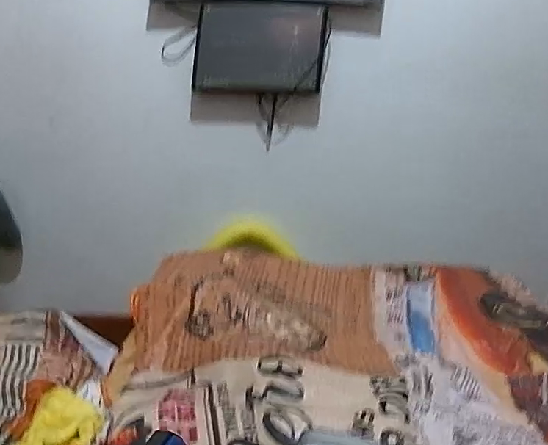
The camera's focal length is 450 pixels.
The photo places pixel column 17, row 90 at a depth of 5 ft.
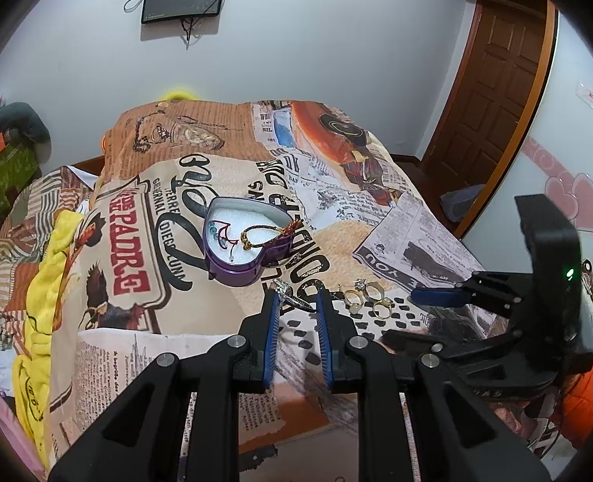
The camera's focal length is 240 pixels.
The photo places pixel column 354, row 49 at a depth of 4 ft.
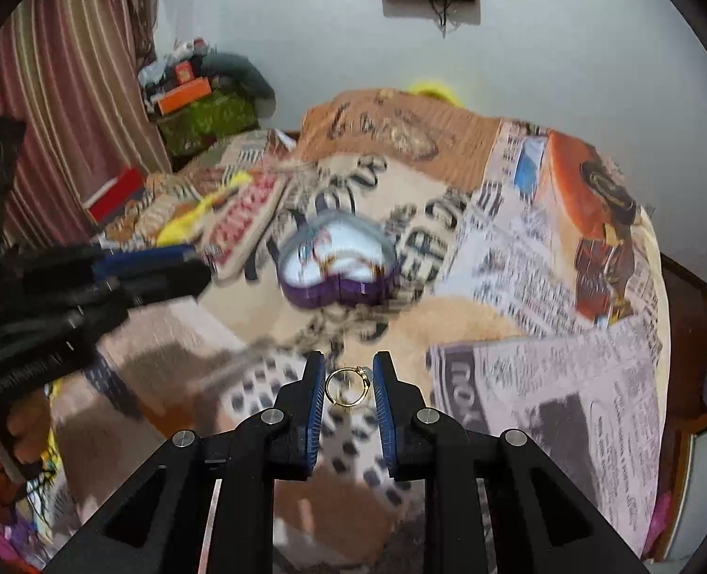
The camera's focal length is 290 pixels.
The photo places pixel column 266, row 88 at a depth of 4 ft.
